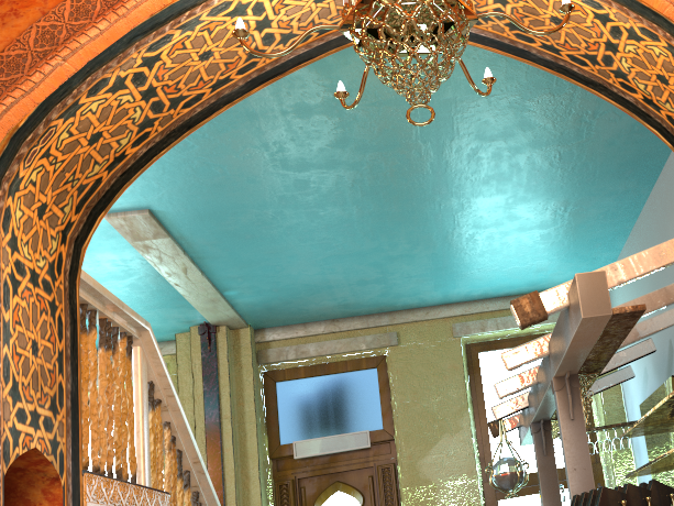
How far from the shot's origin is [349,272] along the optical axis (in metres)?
10.6

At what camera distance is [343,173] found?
8082 millimetres

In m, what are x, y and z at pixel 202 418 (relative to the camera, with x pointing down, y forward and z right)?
(1.92, 11.57, -1.44)

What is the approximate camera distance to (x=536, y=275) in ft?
37.2

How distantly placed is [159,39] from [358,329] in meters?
7.53

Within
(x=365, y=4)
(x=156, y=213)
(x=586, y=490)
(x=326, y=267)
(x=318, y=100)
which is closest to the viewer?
(x=365, y=4)

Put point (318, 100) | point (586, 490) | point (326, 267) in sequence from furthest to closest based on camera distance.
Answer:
point (326, 267) → point (318, 100) → point (586, 490)

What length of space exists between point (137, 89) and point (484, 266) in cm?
621

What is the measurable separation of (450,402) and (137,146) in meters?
7.08

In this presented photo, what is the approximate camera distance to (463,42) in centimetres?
358

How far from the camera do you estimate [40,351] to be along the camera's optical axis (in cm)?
504

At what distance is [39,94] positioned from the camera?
4731 millimetres

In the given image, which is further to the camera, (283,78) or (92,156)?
(283,78)

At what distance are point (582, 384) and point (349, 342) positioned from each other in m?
5.87

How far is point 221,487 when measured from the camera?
1124 centimetres

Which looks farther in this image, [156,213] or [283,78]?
[156,213]

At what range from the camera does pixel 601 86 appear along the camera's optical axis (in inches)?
219

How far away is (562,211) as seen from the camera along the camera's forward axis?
9.33m

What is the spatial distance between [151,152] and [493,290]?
266 inches

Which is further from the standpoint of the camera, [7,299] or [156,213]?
[156,213]

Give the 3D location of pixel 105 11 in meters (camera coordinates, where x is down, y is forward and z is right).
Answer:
(-1.11, 4.85, -1.03)

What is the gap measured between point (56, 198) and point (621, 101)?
313 centimetres

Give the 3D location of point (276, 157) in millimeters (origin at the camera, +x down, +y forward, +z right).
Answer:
(-734, 7730, -444)
